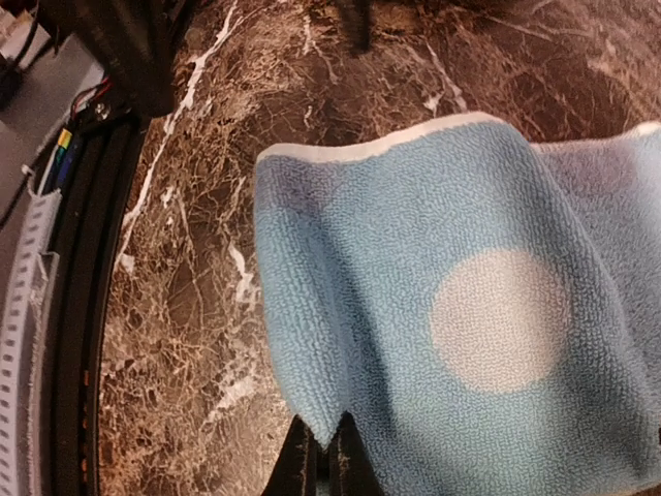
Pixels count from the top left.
Compared with the jaws, is the medium blue spotted towel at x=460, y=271 on the left or the right?
Answer: right
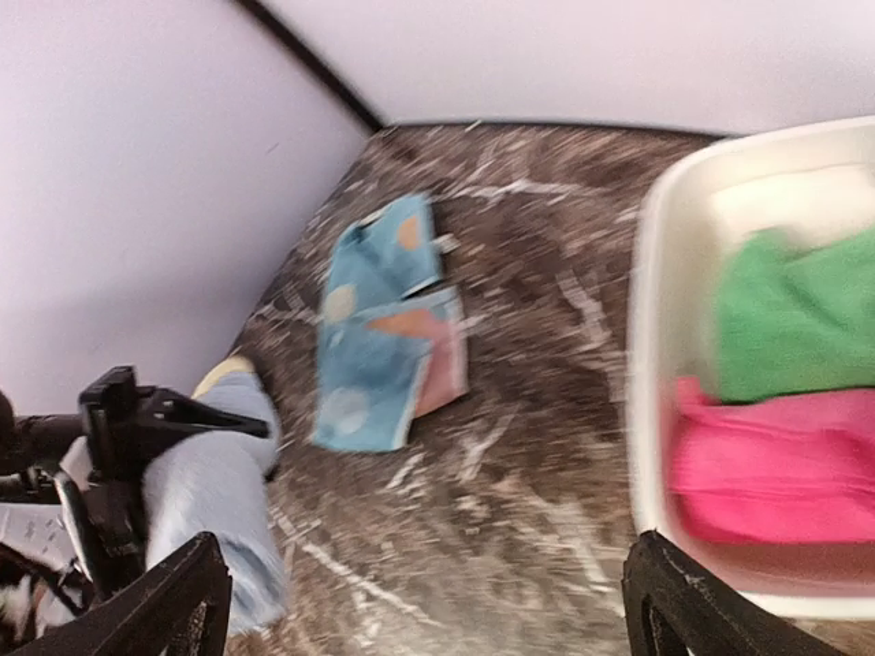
Compared with the jaws, is the towel at x=390, y=358 on the left or the right?
Answer: left
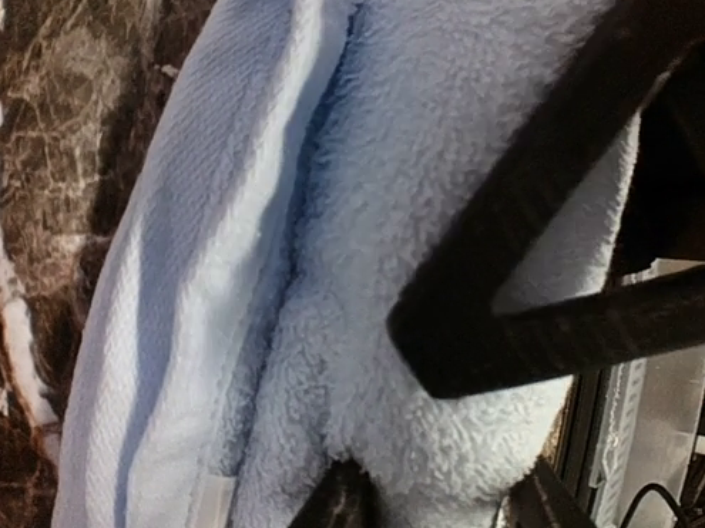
Compared with the jaws, is the pale blue towel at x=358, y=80 on the left or the right?
Answer: left
